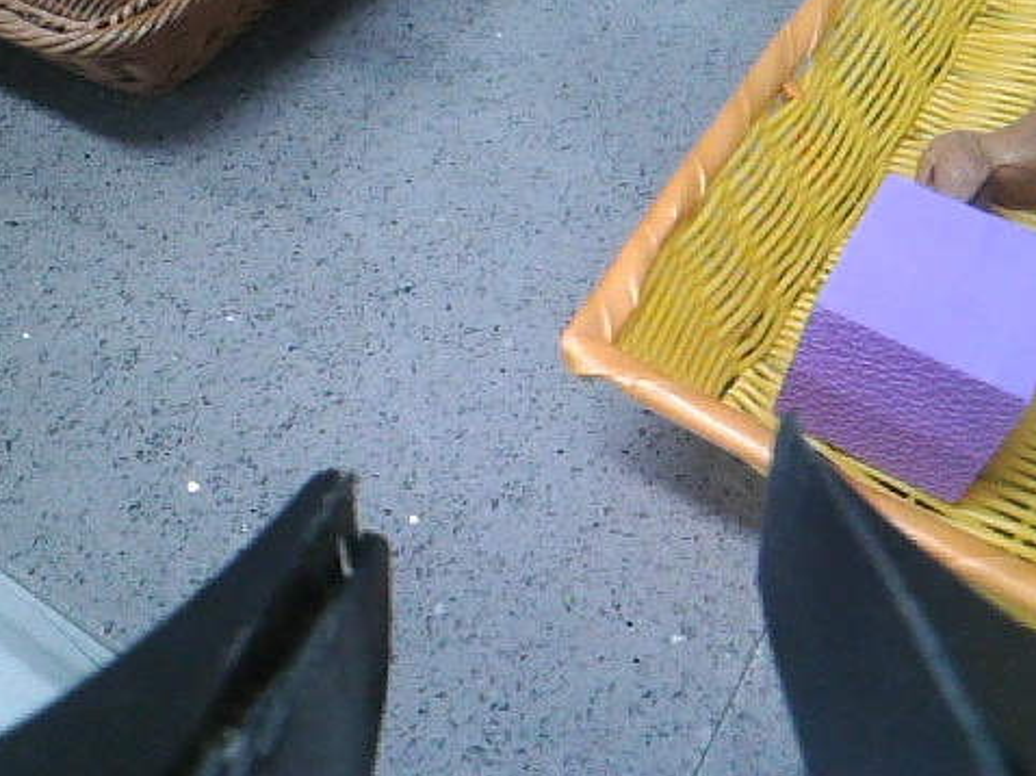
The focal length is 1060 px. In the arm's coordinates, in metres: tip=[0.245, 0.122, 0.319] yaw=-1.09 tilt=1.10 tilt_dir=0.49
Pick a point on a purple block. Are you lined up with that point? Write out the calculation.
Purple block: at (935, 330)
Going straight down, the gripper lands: below the image
Gap right in the image ≈ 0.097 m
Gap up in the image ≈ 0.124 m
Image right, in the arm's axes = (cos(yaw), sin(yaw)) = (cos(-1.09), sin(-1.09)) = (0.462, -0.887)
Image up, in the arm's axes = (-sin(yaw), cos(yaw)) = (0.887, 0.462)
Move = gap right × image right + gap up × image up = 0.097 × (0.462, -0.887) + 0.124 × (0.887, 0.462) = (0.155, -0.029) m
Target = tip + move = (0.245, 0.122) + (0.155, -0.029) = (0.400, 0.093) m
Length of the move = √(0.155² + (-0.029)²) = 0.158 m
Lined up (within 0.02 m)? 0.158 ≥ 0.02, so no
